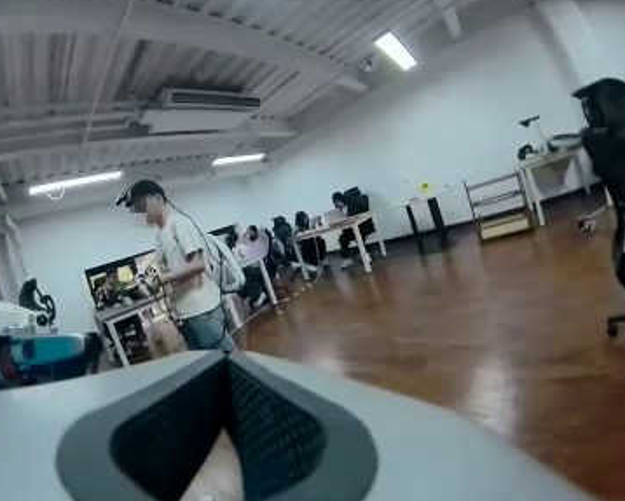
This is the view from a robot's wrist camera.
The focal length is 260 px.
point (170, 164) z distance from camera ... 156 inches
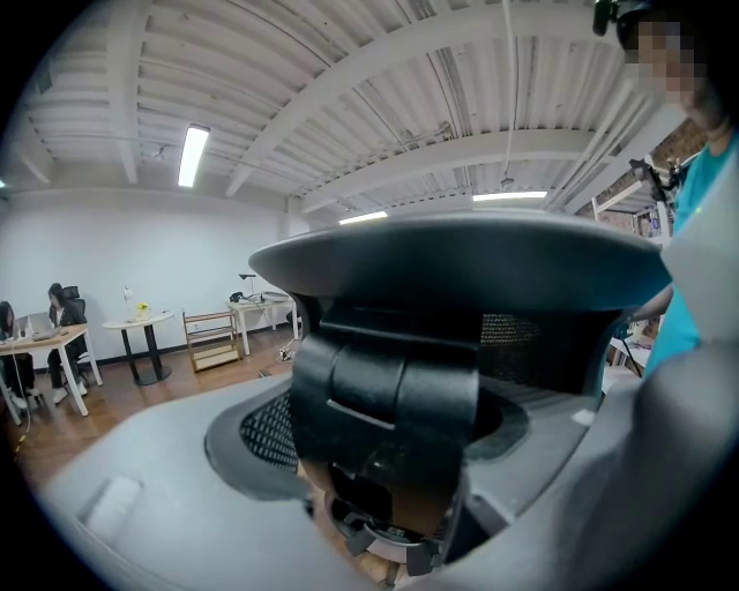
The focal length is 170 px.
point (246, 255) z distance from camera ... 112 inches
